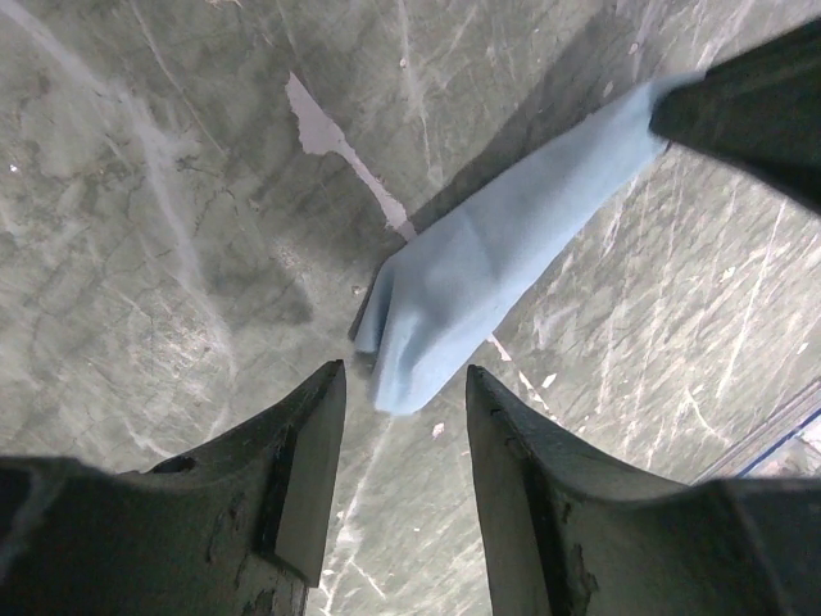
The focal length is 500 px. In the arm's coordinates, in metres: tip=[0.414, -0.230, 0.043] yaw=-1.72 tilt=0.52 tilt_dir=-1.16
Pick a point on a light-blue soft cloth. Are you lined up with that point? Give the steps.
Light-blue soft cloth: at (449, 288)
Where the gripper would land: (384, 332)
Gap right in the image ≈ 0.020 m
Gap up in the image ≈ 0.015 m
Image right, in the arm's axes = (cos(yaw), sin(yaw)) = (cos(-1.72), sin(-1.72)) = (-0.149, -0.989)
Image up, in the arm's axes = (-sin(yaw), cos(yaw)) = (0.989, -0.149)
Move = gap right · image right + gap up · image up = 0.020 · (-0.149, -0.989) + 0.015 · (0.989, -0.149) = (0.012, -0.022) m
New position = tip + move = (0.414, -0.230) + (0.012, -0.022) = (0.426, -0.252) m
Distance to move = √(0.012² + (-0.022)²) = 0.025 m
Lined up (within 0.02 m)? 0.025 ≥ 0.02, so no
